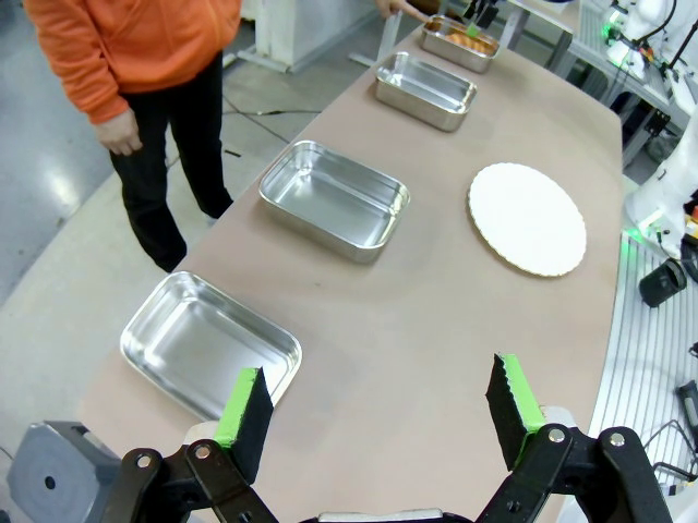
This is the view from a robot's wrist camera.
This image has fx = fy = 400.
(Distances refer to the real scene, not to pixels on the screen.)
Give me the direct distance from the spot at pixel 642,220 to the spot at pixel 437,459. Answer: 0.830 metres
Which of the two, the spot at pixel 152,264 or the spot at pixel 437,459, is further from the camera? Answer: the spot at pixel 152,264
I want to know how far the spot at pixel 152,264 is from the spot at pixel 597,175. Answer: 1.558 metres
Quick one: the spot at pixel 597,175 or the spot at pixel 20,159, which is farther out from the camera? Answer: the spot at pixel 20,159
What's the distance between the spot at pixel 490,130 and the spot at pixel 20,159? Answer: 2.321 metres
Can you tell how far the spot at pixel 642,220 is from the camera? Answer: 0.810 metres
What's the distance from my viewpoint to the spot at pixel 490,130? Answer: 0.711 metres
